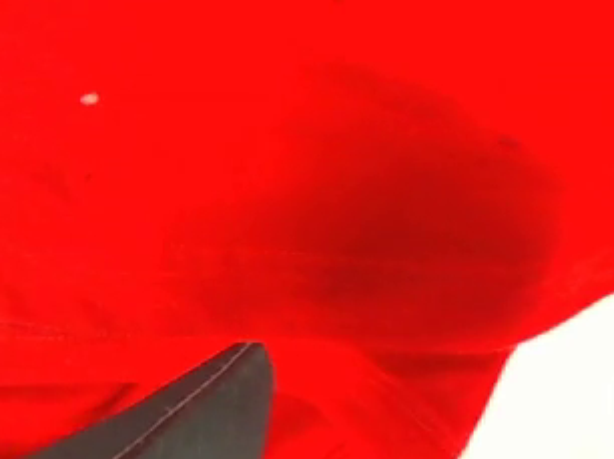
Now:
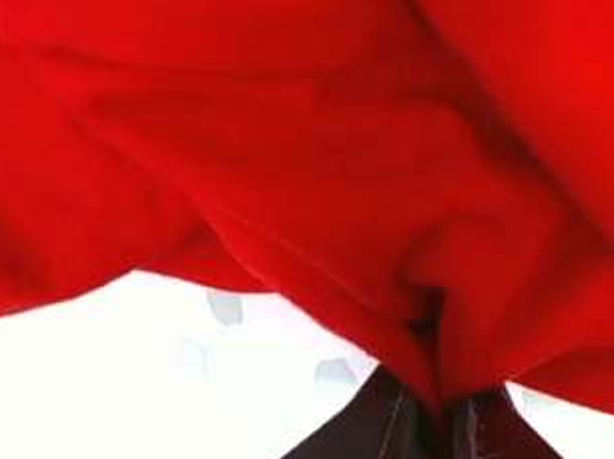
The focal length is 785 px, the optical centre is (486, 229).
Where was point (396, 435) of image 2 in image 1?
on the gripper
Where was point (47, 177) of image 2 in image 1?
out of view
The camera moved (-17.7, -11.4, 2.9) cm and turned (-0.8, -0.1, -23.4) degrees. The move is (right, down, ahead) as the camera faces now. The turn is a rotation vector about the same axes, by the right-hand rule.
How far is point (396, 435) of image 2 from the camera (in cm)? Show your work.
Same point in image 1: it moves with the camera, so can't triangulate
Depth ~ 9.7 cm
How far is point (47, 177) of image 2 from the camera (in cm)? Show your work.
Same point in image 1: out of view, so can't triangulate
Depth ~ 11.9 cm
